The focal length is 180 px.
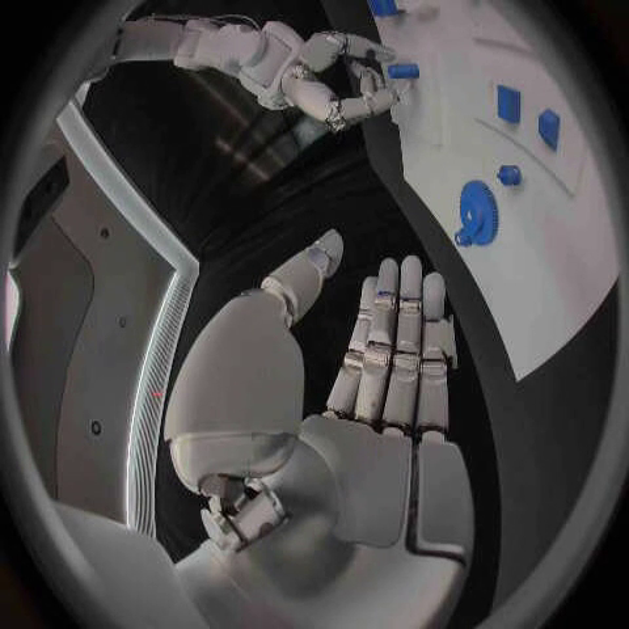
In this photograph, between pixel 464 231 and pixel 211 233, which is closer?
pixel 464 231

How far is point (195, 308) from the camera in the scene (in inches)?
49.99

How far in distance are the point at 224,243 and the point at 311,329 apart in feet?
3.914

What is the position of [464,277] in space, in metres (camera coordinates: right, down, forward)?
(0.235, -0.048, 0.217)

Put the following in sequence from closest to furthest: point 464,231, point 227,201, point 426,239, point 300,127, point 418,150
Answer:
point 464,231 → point 418,150 → point 426,239 → point 300,127 → point 227,201

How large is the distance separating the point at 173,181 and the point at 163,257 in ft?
1.798

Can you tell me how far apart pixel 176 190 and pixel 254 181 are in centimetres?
68.2

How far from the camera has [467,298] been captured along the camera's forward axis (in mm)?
224

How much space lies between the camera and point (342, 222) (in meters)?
0.879

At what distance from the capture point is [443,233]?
24.7 centimetres

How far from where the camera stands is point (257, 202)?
4.022 feet

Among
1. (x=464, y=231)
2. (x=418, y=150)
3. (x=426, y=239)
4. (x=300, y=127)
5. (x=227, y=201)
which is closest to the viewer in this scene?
(x=464, y=231)

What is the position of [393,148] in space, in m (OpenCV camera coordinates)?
(0.183, -0.311, 0.320)

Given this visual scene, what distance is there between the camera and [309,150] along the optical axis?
96.4cm

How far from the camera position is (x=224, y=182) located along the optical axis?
1.068 metres

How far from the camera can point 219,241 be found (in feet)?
4.685

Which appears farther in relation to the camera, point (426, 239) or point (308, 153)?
point (308, 153)

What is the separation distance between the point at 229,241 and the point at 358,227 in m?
1.130

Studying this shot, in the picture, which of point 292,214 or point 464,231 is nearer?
point 464,231

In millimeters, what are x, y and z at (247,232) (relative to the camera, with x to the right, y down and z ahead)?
(-550, -530, 1310)

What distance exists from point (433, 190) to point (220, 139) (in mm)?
1244

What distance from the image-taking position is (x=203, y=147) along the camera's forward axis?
2.763 feet

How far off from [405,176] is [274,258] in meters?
0.819
